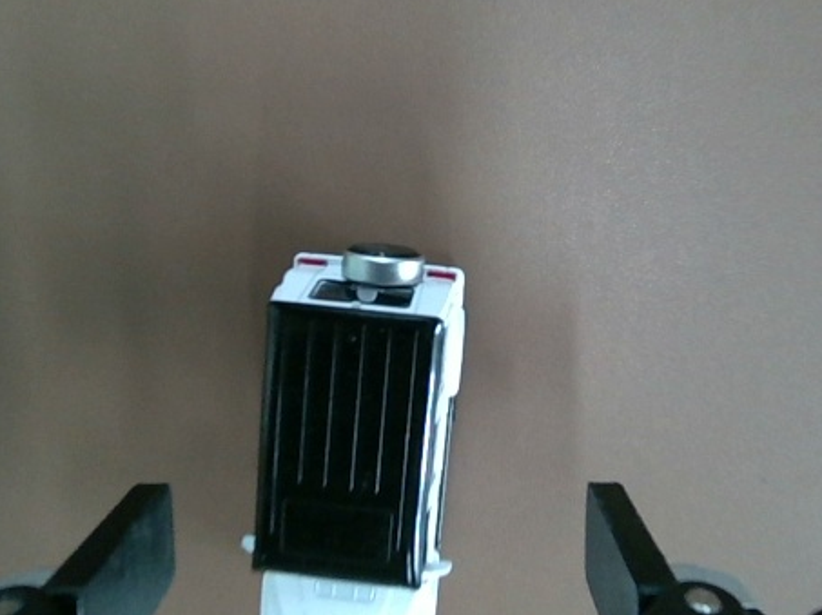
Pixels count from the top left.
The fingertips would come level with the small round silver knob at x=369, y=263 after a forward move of 0.6 inches.
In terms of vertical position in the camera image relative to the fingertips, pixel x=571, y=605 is further down.
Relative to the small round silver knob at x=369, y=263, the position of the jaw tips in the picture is lower.
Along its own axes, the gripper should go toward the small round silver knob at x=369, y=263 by 0.1 inches left and 2.1 inches up.
